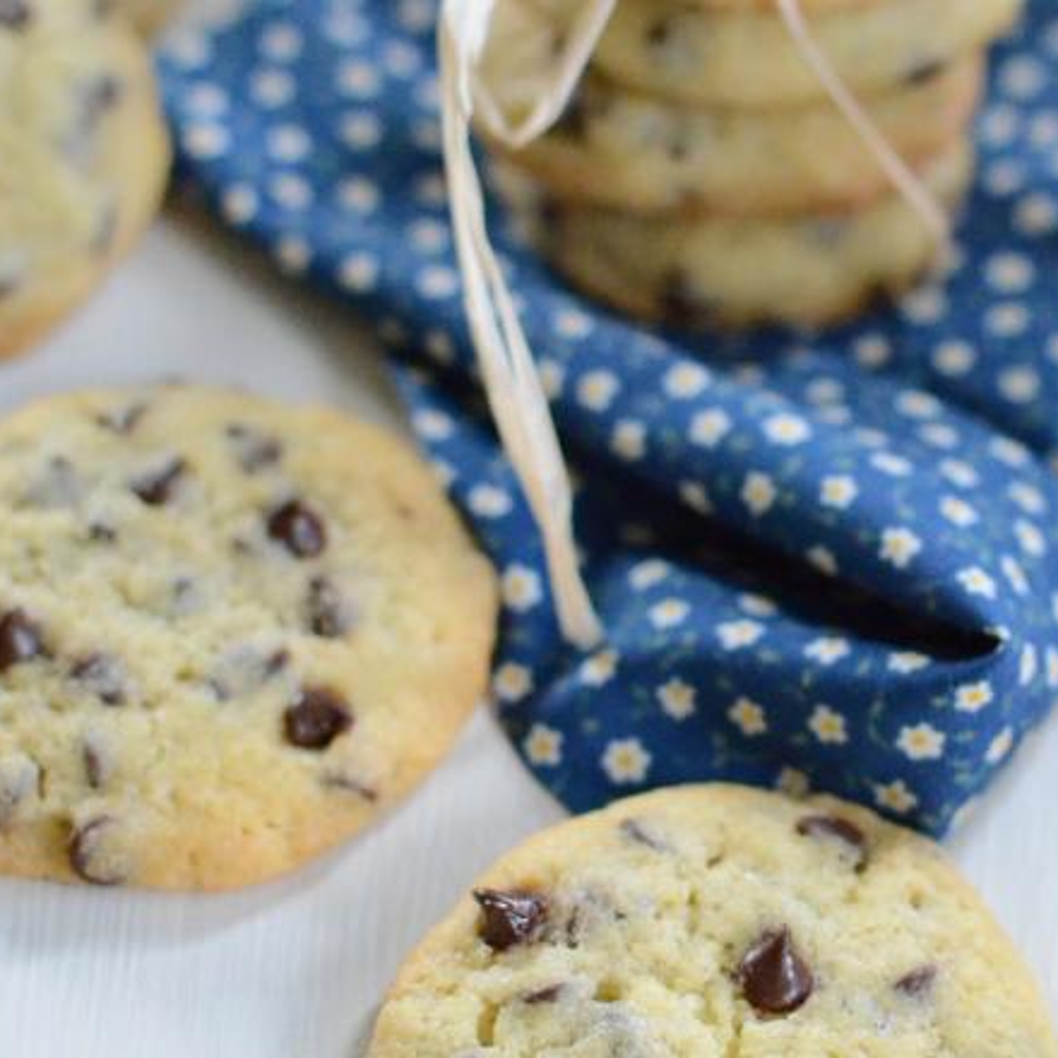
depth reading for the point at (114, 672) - 366 mm
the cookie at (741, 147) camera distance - 400 mm
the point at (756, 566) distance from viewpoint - 401 mm
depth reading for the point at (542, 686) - 388 mm
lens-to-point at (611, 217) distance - 418 mm
